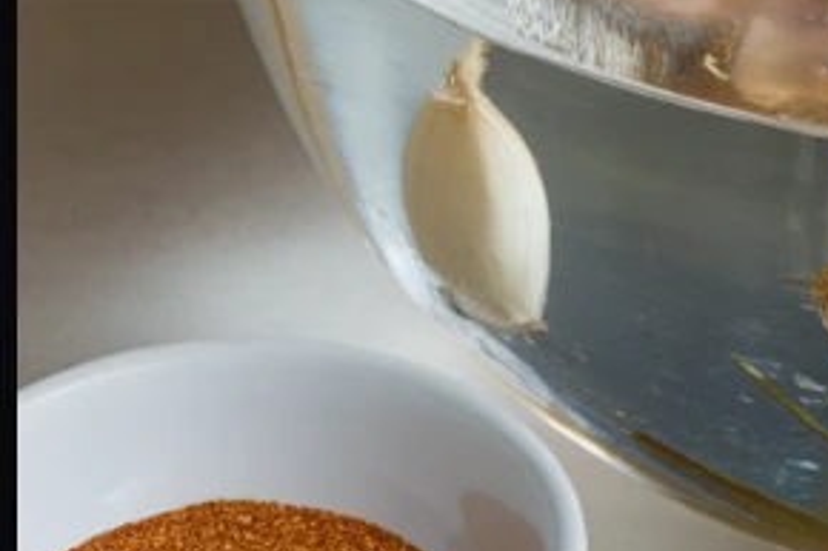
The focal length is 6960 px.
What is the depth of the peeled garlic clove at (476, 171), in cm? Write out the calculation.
Edges: (430, 91), (534, 332)
Physical size ~ 4.0 cm
Apparent size = sqrt((534 - 430)**2 + (332 - 91)**2) = 262 px
Depth = focal length * physical size / apparent size = 6960 * 4.0 / 262 = 106.3 cm
